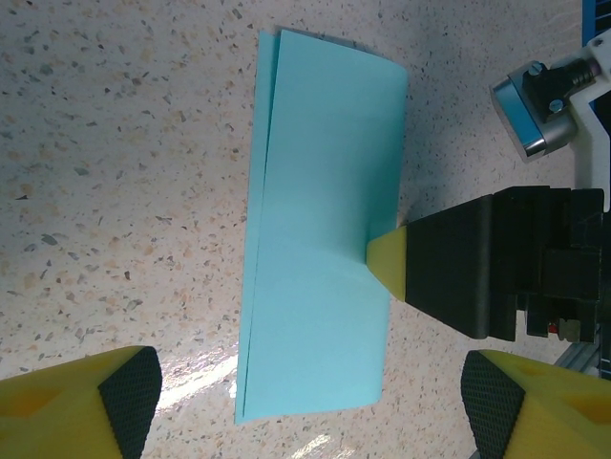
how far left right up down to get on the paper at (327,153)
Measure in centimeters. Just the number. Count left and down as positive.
-0.9, -1.6
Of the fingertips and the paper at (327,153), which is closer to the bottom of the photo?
the fingertips
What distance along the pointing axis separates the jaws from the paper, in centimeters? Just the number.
13.7
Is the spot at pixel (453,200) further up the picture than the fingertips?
yes
